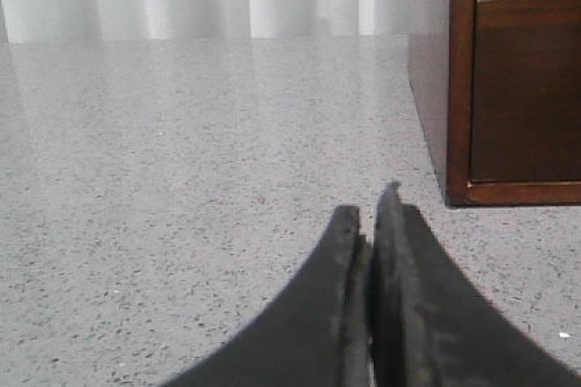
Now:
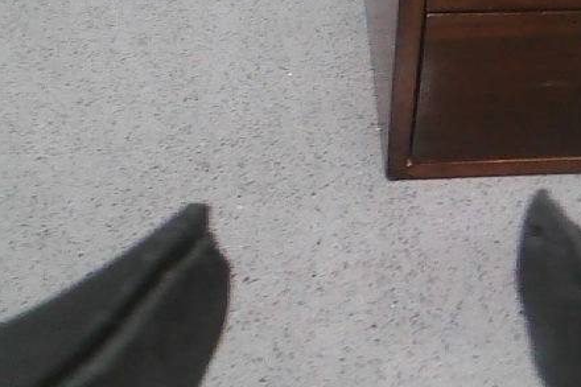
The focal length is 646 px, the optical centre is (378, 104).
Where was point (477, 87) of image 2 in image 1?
[531, 86]
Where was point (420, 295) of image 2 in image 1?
[493, 287]
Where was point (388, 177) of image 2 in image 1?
[448, 206]
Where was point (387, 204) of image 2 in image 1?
[449, 224]
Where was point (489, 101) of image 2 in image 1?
[545, 102]
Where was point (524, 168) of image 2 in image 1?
out of view
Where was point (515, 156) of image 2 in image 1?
[579, 177]
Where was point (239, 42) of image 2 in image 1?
[296, 126]
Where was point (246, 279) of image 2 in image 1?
hidden
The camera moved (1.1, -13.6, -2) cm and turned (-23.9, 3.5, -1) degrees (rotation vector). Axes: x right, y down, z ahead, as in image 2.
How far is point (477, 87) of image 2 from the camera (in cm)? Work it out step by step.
In image 1: (531, 86)
Lens distortion: small
Corrected for the turn = (531, 86) rotated by (23.9, -3.5, 1) degrees = (506, -199)
Parallax in y = -199 - 87 = -286 px
Pixels from centre = -199 - 104 = -303 px
Depth = (focal length * move down - pixels from centre * move ahead) / parallax = (646 * (-13.6) - (-303) * (-2)) / (-286) = (-8785.6 - 606) / (-286) = -9391.6 / (-286) = 32.8 cm
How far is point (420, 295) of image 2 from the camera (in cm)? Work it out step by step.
In image 1: (493, 287)
Lens distortion: small
Corrected for the turn = (493, 287) rotated by (23.9, -3.5, 1) degrees = (449, 13)
Parallax in y = 13 - 295 = -282 px
Pixels from centre = 13 - 104 = -91 px
Depth = (focal length * move down - pixels from centre * move ahead) / parallax = (646 * (-13.6) - (-91) * (-2)) / (-282) = (-8785.6 - 182) / (-282) = -8967.6 / (-282) = 31.8 cm
